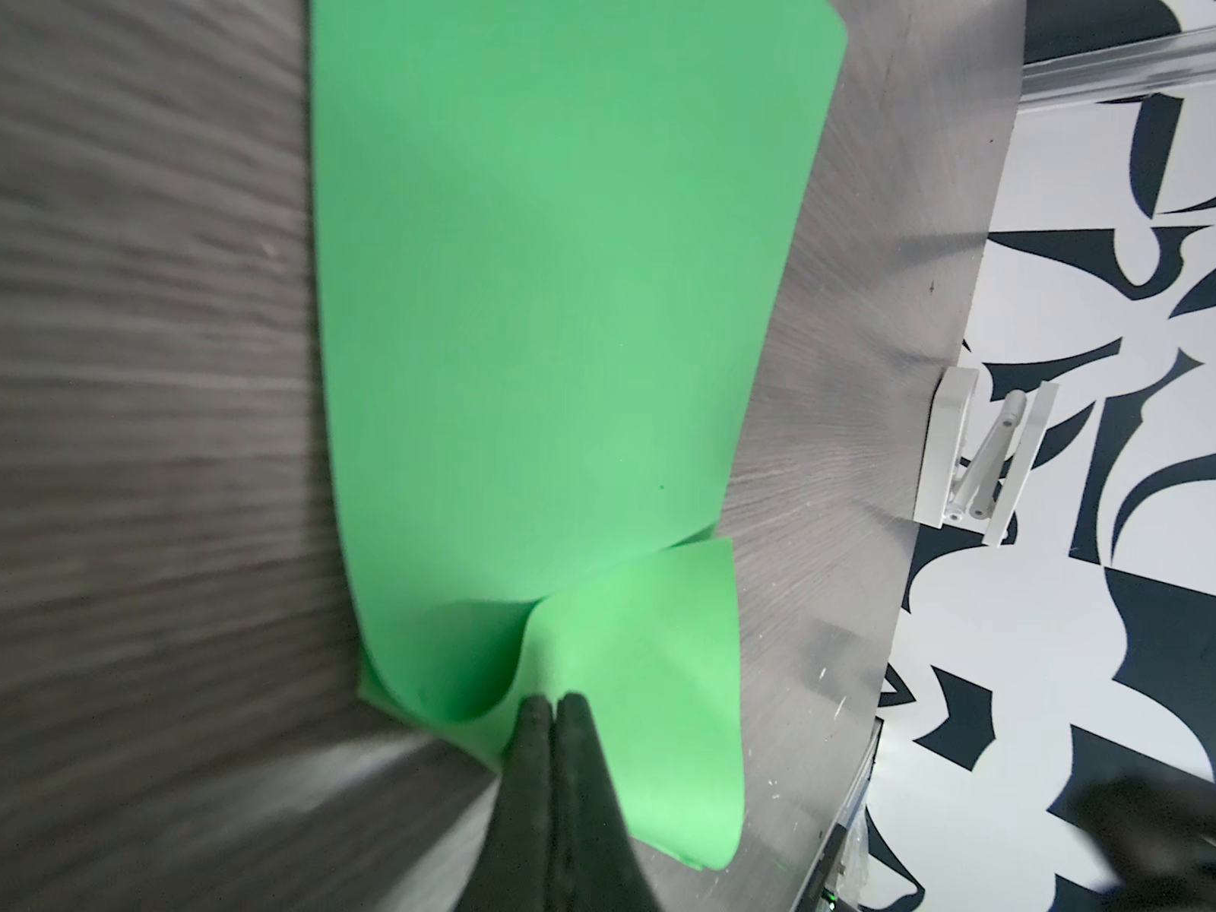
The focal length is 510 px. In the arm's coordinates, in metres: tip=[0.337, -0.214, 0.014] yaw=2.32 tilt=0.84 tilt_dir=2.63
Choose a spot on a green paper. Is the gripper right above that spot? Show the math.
Green paper: at (563, 159)
Where the gripper would land: (526, 719)
Gap right in the picture ≈ -0.001 m
Gap up in the picture ≈ 0.090 m
Picture right, in the arm's axes = (cos(yaw), sin(yaw)) = (cos(2.32), sin(2.32)) = (-0.681, 0.732)
Picture up, in the arm's axes = (-sin(yaw), cos(yaw)) = (-0.732, -0.681)
Move = gap right · picture right + gap up · picture up = -0.001 · (-0.681, 0.732) + 0.090 · (-0.732, -0.681) = (-0.065, -0.062) m
Goal = tip + move = (0.337, -0.214) + (-0.065, -0.062) = (0.272, -0.276) m
Length of the move = √((-0.065)² + (-0.062)²) = 0.090 m
Lined up (within 0.02 m)? 0.090 ≥ 0.02, so no
